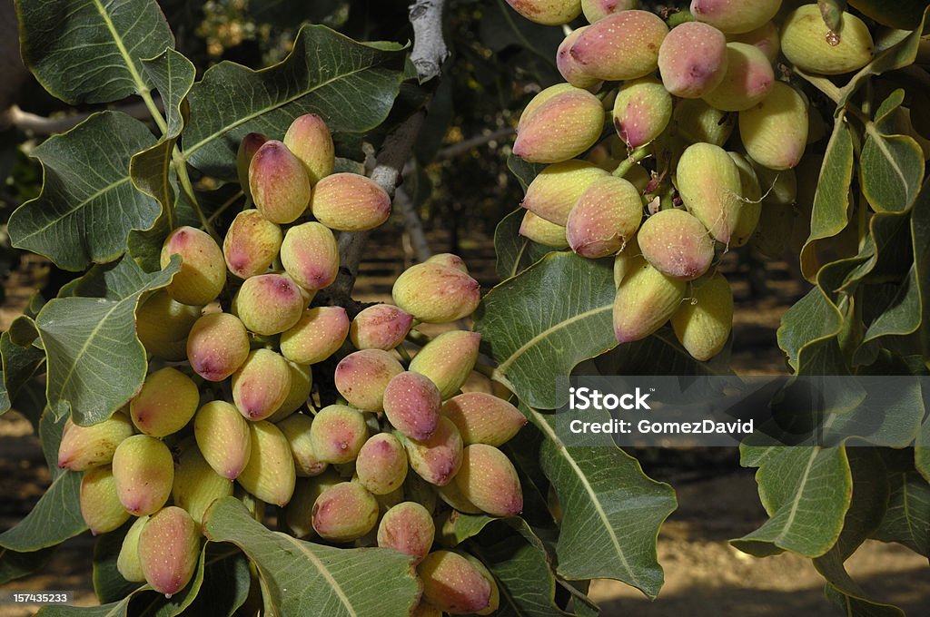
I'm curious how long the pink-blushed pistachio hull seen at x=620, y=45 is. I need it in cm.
2.5cm

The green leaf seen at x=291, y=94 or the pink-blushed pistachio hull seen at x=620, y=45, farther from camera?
The green leaf

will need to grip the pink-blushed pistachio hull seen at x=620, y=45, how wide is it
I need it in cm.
1.7cm

